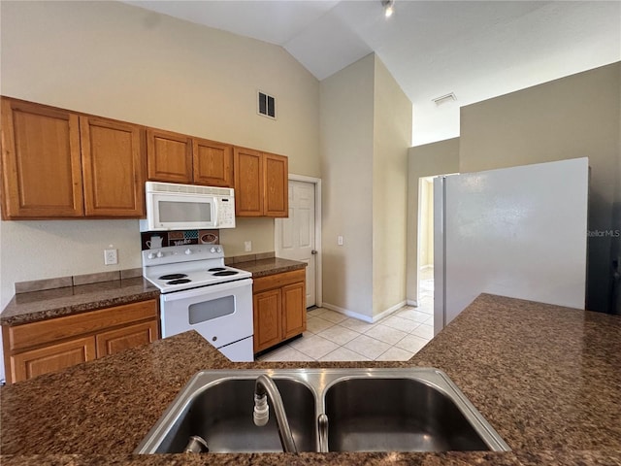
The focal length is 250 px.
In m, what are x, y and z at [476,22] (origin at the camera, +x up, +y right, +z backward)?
(2.33, 1.84, -2.75)

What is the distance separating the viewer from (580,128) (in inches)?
81.3

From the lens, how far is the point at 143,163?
2088 millimetres

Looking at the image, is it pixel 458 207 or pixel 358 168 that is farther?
pixel 358 168

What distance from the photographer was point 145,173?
6.88ft

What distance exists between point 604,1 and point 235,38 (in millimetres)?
3781

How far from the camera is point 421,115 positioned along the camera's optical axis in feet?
15.5

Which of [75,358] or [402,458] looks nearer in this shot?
[402,458]

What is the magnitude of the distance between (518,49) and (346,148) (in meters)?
2.34

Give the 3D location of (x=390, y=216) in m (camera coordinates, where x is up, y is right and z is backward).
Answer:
(0.24, 1.21, -3.77)

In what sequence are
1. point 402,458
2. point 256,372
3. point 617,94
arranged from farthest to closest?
point 617,94
point 256,372
point 402,458

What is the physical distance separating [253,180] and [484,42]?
3231mm

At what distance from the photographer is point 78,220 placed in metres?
2.05

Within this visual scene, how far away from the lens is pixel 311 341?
299cm

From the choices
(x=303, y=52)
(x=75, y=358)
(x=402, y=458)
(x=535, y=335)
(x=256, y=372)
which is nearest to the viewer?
(x=402, y=458)

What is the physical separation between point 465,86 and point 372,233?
2.74 meters

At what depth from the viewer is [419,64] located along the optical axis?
3432 mm

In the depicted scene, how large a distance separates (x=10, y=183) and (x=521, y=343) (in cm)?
294

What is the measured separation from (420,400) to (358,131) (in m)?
3.35

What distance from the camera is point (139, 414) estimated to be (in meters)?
0.66

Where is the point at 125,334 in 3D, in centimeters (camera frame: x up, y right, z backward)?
(-72, -132, -177)

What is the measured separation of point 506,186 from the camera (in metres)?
1.63

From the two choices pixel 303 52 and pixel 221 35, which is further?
pixel 303 52
